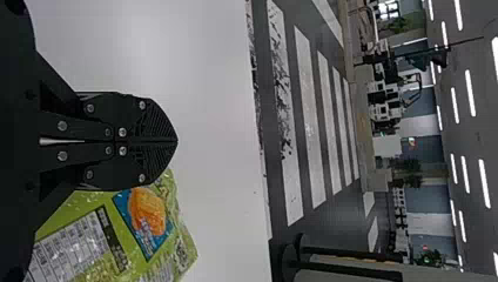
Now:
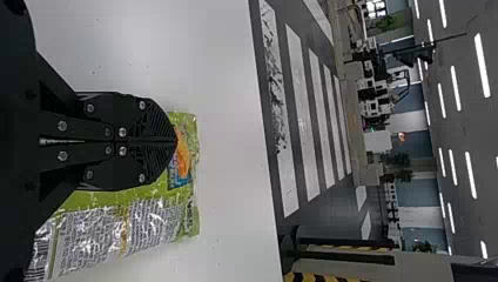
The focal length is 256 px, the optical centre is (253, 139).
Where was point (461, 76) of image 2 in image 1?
[476, 81]
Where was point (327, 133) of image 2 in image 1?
[334, 137]
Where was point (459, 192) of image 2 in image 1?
[472, 200]
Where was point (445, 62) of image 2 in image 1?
[460, 67]
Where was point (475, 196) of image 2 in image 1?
[488, 206]
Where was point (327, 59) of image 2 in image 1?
[336, 62]
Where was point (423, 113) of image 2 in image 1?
[435, 117]
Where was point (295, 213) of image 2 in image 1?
[299, 220]
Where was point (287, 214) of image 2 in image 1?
[290, 222]
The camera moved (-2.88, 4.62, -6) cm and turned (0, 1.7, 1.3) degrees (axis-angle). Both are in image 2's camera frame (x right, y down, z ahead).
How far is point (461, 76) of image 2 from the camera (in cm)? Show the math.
Same point in image 1: (476, 81)
Lens distortion: small
Corrected for the turn = (476, 81) rotated by (0, -1.7, -1.3) degrees = (462, 78)
Shift in y = 78 − 76 = 2 px, too small to triangulate
Depth ≈ 636.8 cm
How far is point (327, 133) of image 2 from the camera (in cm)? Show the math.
Same point in image 1: (334, 137)
Lens distortion: small
Corrected for the turn = (334, 137) rotated by (0, -1.7, -1.3) degrees = (326, 135)
Shift in y = 135 − 133 = 2 px, too small to triangulate
Depth ≈ 436.6 cm
